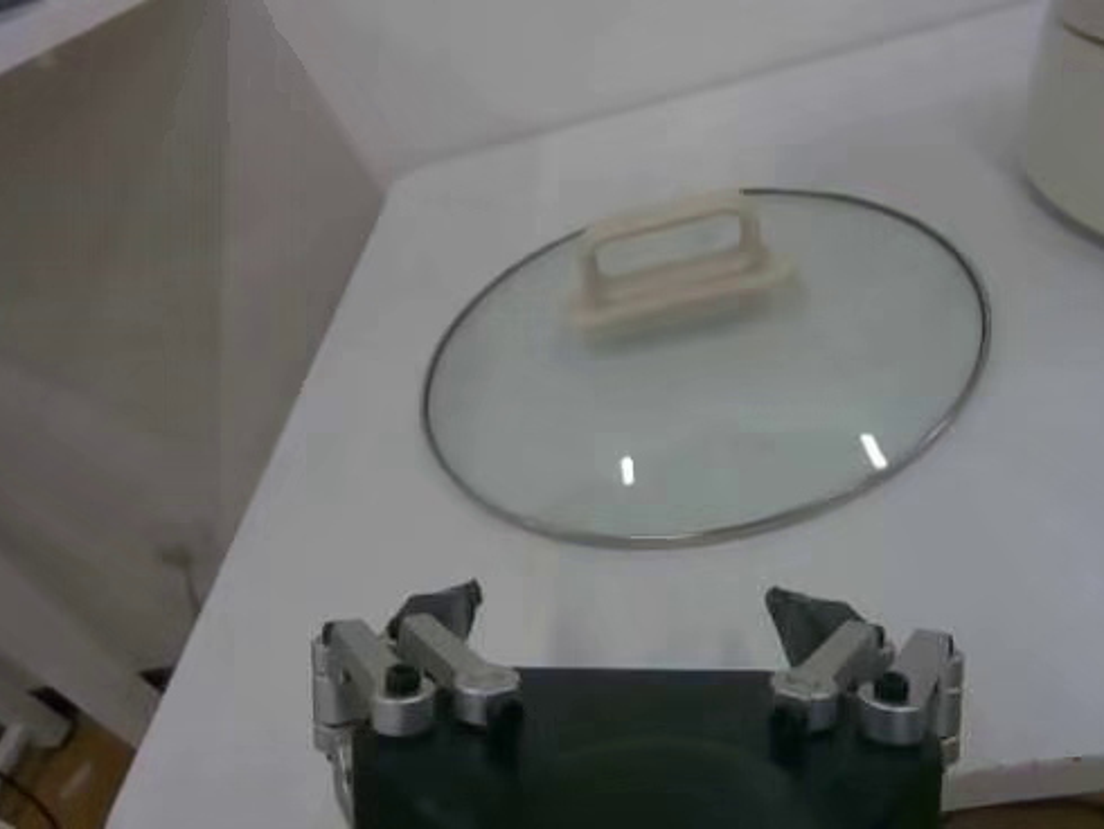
The true length of the lid seen at (717, 361), not its pixel size, is 27.1 centimetres.
The distance from the camera to the lid seen at (717, 361) is 35.7 centimetres.
